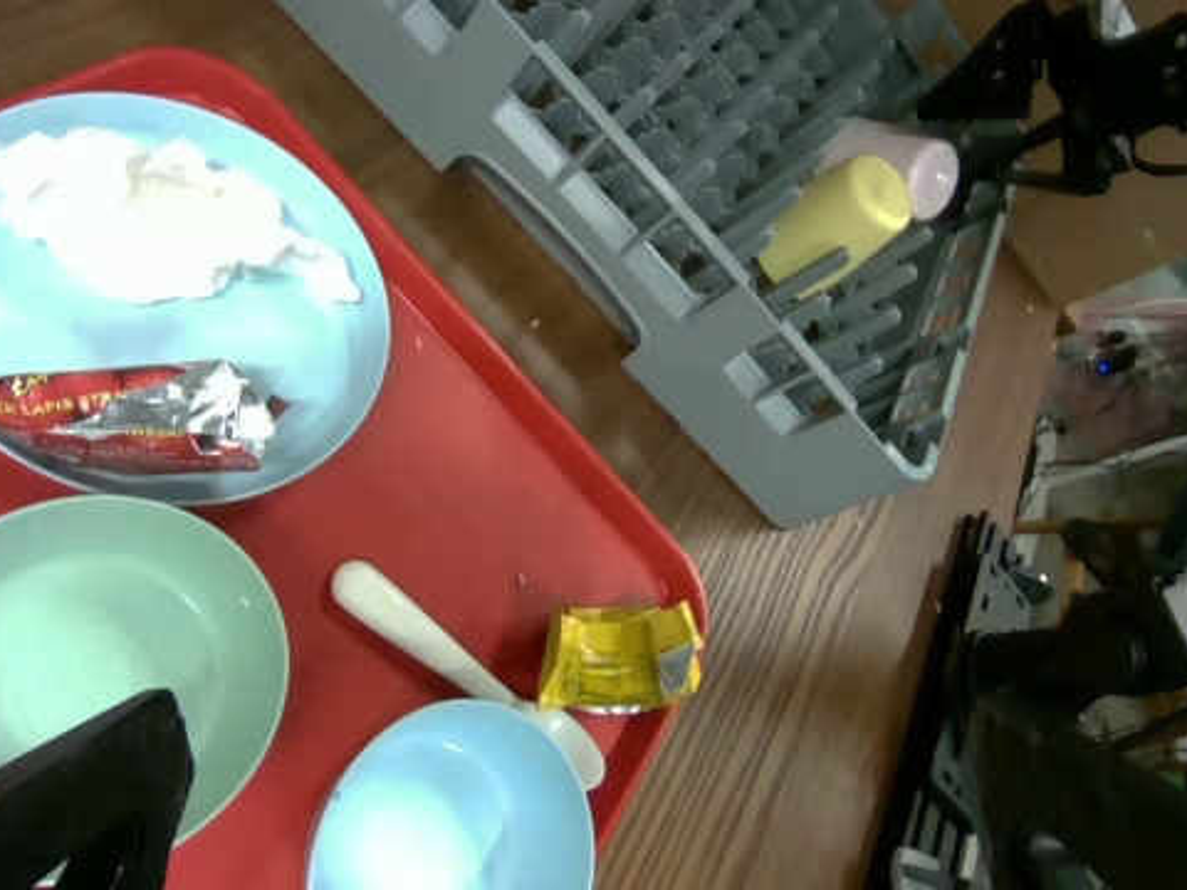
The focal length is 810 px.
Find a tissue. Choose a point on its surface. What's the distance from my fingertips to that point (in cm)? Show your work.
Where the fingertips would meet: at (575, 731), depth: about 9.5 cm
Tissue: at (149, 211), depth: about 31.6 cm
Forward = object depth - fingertip depth = 31.6 - 9.5 = 22.1 cm
Right of the fingertips: about -17.1 cm
Down from the fingertips: about -12.8 cm
Straight-line distance = sqrt(forward^2 + right^2 + down^2) = sqrt(22.1^2 + (-17.1)^2 + (-12.8)^2) = 30.7 cm
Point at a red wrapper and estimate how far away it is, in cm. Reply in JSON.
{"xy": [114, 406], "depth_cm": 27.6}
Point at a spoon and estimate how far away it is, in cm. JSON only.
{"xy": [438, 656], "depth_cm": 35.9}
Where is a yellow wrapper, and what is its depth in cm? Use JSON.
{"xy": [619, 666], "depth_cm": 38.5}
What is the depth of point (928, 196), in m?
0.515
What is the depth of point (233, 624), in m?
0.304
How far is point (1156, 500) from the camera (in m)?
2.067
